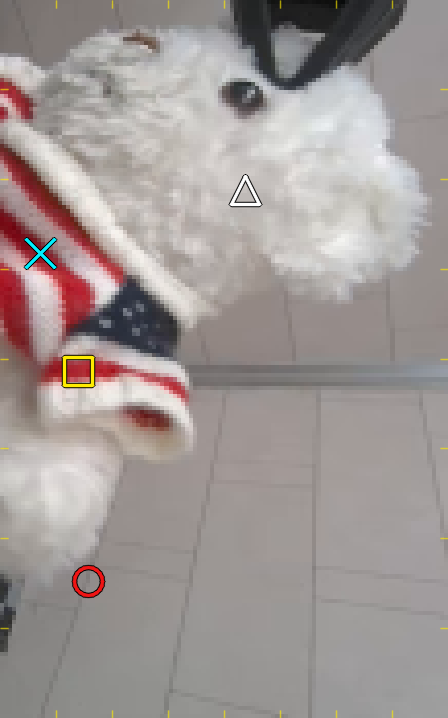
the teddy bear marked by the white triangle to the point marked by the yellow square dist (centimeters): 8.0
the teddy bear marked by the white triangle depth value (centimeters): 19.2
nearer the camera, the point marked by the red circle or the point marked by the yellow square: point marked by the yellow square
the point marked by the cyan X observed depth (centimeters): 16.8
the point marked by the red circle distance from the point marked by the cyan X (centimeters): 69.9
